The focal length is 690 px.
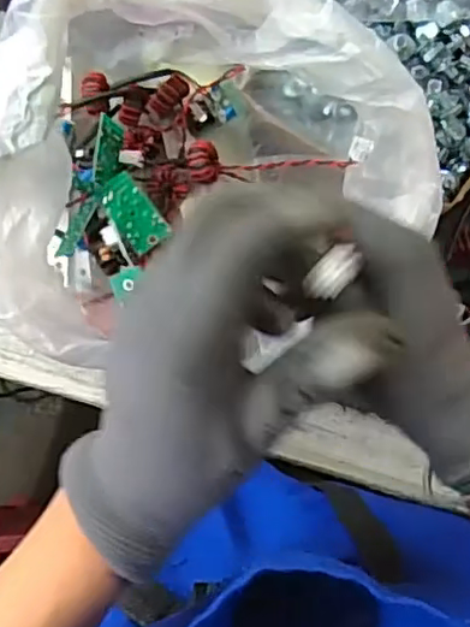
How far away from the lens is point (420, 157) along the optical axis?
0.418 m

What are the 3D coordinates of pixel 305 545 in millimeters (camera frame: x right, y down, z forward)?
(41, 132, 394)

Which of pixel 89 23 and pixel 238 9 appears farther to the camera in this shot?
pixel 89 23

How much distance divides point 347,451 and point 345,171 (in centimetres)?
22.1

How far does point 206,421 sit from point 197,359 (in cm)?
2.3

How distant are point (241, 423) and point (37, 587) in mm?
105

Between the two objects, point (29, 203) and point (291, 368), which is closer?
point (291, 368)

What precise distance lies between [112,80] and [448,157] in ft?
0.817

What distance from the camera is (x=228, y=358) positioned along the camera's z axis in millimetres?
246

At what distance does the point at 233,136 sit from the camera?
51.6cm

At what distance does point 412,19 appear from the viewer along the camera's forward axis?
0.486 meters

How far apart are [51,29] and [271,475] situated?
0.312 meters

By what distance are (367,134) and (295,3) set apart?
0.298 feet

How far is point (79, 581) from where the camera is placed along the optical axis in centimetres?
26.4

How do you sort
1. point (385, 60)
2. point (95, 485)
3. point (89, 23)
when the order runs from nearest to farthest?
point (95, 485), point (385, 60), point (89, 23)

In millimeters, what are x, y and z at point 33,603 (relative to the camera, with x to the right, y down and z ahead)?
(-78, 112, 274)

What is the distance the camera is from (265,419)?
24.8 cm

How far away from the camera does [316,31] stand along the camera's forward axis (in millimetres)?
397

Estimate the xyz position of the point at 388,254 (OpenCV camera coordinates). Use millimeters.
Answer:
(65, -25, 289)

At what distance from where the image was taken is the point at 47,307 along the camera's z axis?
437mm

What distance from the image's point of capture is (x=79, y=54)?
19.49 inches

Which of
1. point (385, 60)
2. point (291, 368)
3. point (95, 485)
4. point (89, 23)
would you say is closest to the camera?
point (291, 368)
